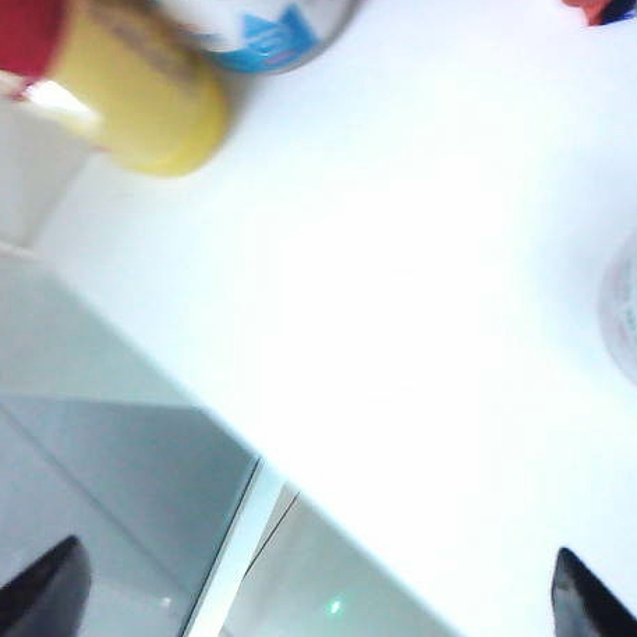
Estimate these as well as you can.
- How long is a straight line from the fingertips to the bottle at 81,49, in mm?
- 195 mm, roughly.
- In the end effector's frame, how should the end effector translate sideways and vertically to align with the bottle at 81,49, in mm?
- The gripper should go 94 mm left and 45 mm up.
